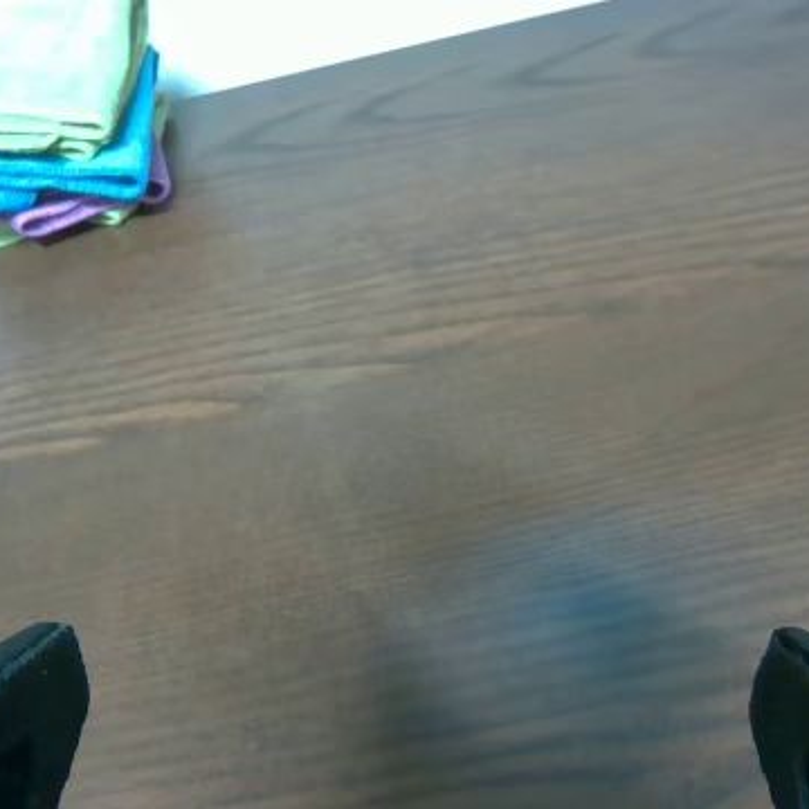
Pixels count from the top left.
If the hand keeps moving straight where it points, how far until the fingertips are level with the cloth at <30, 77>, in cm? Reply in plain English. 35.1 centimeters along the approach axis.
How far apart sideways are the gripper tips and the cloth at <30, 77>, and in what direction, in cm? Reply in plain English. About 20.4 centimeters left, I think.
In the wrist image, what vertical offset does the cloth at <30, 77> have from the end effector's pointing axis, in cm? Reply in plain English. Approximately 6.0 centimeters up.
